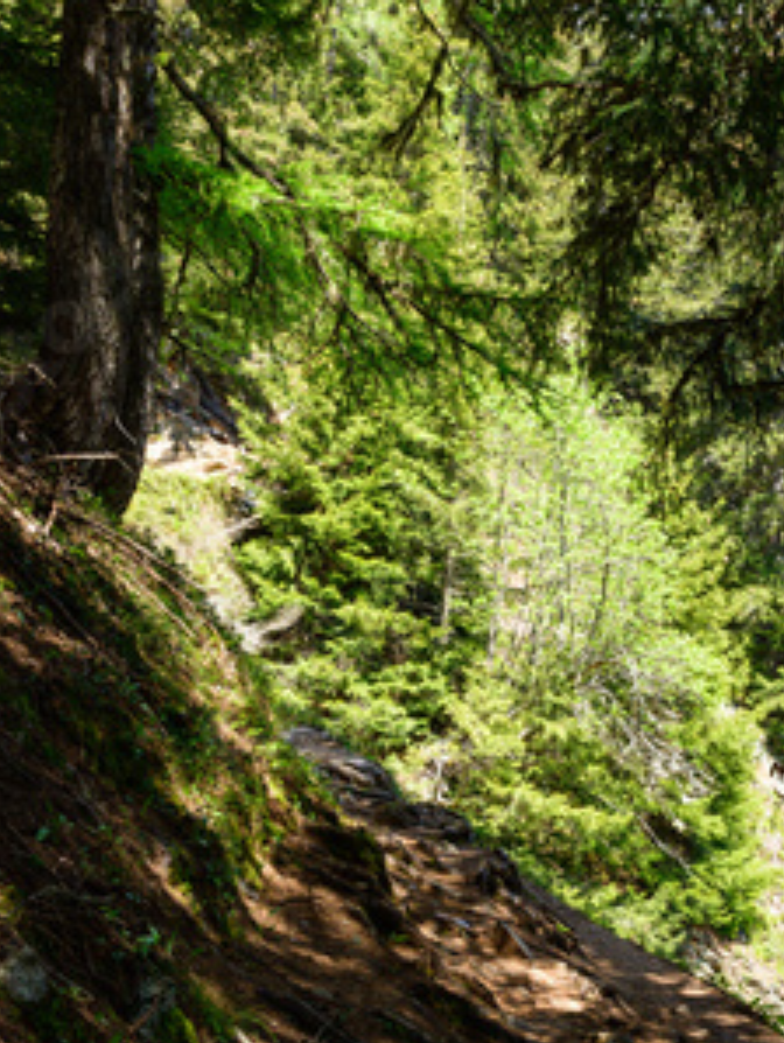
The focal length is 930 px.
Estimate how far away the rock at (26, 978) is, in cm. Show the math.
Edge pixels: (23, 947), (23, 1003)
Physical size ≈ 18.1 cm
Size in the image = 1003 − 947 = 56 px
Depth = focal length × physical size / size in the image = 930 × 18.1 / 56 = 300.6 cm
